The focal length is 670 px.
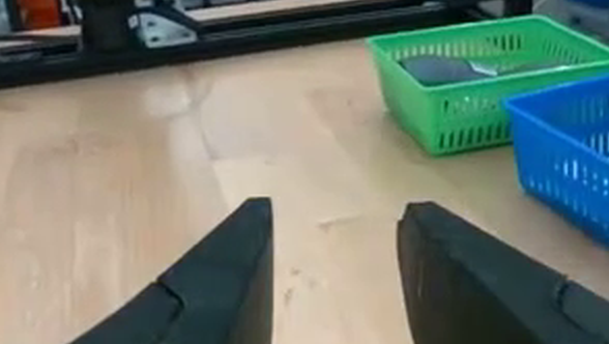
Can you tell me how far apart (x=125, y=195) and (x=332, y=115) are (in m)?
0.184

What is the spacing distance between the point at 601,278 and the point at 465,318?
314 millimetres

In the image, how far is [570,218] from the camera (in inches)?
15.81

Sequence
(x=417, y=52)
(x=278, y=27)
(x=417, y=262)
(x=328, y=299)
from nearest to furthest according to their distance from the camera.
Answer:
(x=417, y=262)
(x=328, y=299)
(x=417, y=52)
(x=278, y=27)

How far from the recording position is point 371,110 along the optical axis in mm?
547

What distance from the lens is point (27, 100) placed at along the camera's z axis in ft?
1.919

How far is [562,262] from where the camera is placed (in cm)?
37.8

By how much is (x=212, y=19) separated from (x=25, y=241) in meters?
0.375

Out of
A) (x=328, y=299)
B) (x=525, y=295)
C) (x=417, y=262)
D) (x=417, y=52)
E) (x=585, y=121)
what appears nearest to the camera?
(x=525, y=295)

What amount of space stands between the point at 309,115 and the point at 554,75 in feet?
0.612

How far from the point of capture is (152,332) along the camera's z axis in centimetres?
6.5

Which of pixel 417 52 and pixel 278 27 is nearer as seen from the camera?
pixel 417 52

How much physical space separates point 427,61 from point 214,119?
17.2 cm

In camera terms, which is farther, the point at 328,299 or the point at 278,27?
the point at 278,27

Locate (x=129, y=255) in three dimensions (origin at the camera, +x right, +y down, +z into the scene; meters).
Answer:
(-0.100, 0.047, 0.387)

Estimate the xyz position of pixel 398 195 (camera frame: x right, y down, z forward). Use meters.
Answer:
(0.059, 0.014, 0.436)

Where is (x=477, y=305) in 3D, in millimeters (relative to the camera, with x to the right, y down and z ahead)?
(19, 15, 79)

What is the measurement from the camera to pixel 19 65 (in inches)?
23.84

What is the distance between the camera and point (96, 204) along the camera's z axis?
0.434 m

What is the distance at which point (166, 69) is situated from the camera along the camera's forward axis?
25.15 inches

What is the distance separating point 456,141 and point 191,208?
185 mm

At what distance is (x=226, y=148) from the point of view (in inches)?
19.58
